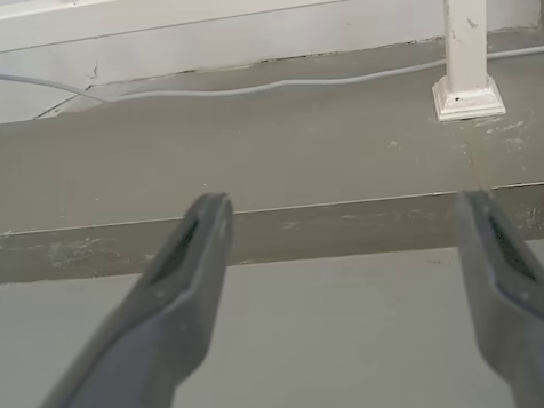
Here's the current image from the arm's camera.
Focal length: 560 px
Determine whether the low grey step located at x=162, y=178 is located at a distance greater than 800 mm from the camera. (Y/N)
N
Tell me how far into the scene the spot at x=361, y=397 sits, measured from the camera.
461 mm
